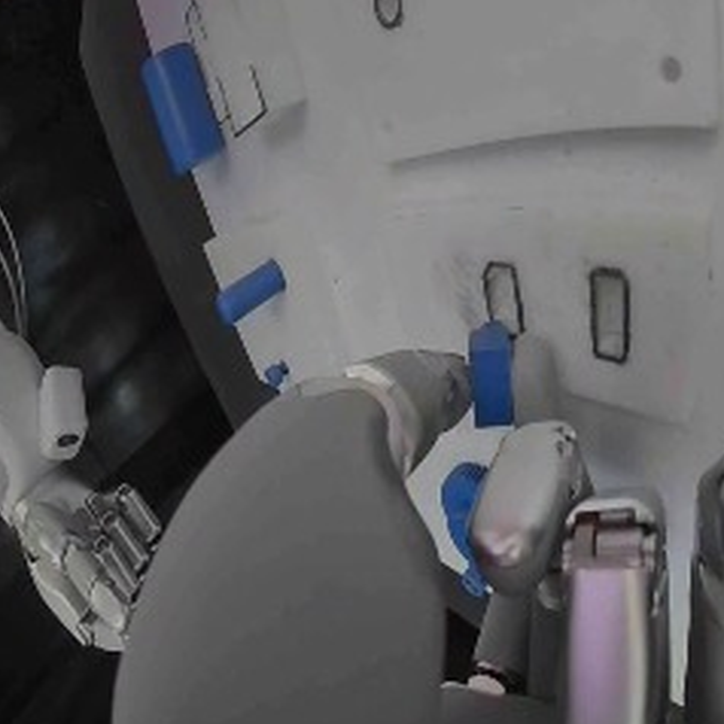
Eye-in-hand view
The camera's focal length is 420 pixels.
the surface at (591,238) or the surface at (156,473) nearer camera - The surface at (591,238)
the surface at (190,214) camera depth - 0.358 m
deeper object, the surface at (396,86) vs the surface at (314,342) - The surface at (314,342)
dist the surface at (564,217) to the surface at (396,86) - 0.065 m
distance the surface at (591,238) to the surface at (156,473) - 1.371 m
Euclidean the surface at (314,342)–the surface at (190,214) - 0.195 m
